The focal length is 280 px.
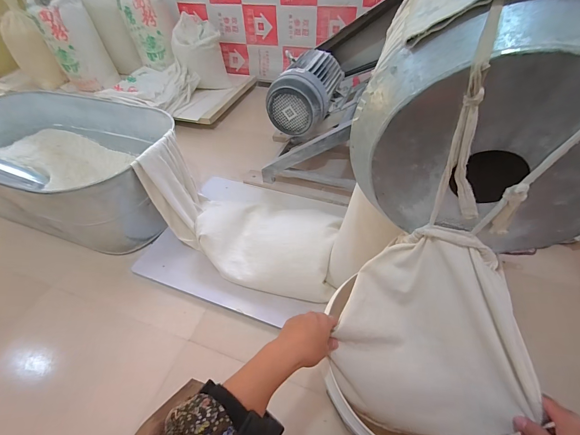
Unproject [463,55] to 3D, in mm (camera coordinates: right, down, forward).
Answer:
(174, -162, 283)

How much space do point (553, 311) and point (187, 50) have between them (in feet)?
7.58

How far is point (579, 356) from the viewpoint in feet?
3.22

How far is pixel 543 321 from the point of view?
3.494 feet

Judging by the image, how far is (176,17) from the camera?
1.98 meters

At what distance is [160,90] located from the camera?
1.82 metres

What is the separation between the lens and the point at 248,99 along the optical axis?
6.848 ft

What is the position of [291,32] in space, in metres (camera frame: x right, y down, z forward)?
(0.011, -1.246, 1.902)

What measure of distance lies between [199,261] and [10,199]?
70.0 cm

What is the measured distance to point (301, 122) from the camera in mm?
1178

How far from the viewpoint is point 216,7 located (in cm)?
195.1

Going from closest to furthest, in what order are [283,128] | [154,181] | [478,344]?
[478,344] < [154,181] < [283,128]

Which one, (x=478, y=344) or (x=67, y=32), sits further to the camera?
(x=67, y=32)

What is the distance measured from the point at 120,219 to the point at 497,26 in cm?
114.7

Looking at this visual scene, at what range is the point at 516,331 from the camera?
399mm

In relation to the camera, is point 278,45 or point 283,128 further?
point 278,45

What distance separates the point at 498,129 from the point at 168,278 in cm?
105.2

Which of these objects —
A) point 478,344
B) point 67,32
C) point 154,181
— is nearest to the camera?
point 478,344

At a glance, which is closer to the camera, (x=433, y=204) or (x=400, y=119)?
(x=400, y=119)

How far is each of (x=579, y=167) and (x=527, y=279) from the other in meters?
1.07

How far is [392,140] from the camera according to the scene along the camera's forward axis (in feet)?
1.19

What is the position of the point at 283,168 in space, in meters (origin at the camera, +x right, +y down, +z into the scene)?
(-0.031, -0.221, 1.266)

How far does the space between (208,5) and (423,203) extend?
7.291 feet
